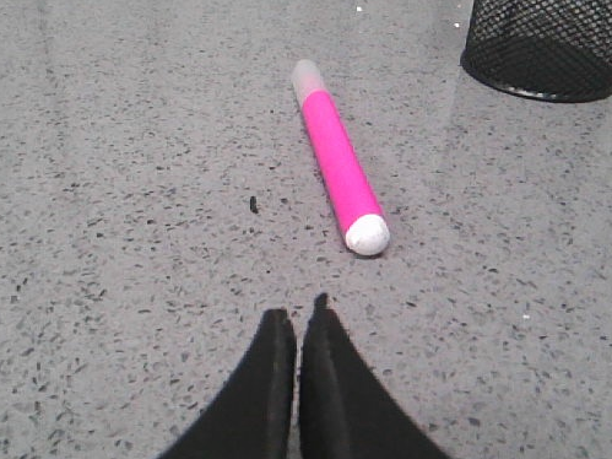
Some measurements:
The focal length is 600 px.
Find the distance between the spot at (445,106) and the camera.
11.5 inches
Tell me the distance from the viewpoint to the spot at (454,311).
7.4 inches
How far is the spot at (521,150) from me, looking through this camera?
10.3 inches
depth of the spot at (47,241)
8.0 inches
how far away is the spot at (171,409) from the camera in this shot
6.2 inches
